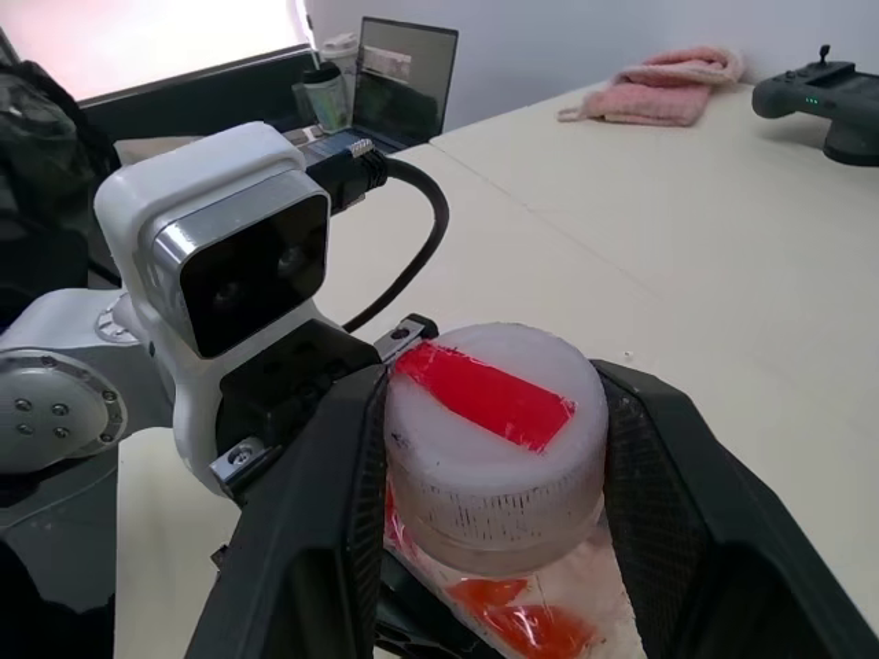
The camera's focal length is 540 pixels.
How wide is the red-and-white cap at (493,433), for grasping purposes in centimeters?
3.4
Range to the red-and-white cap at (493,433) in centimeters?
8.3
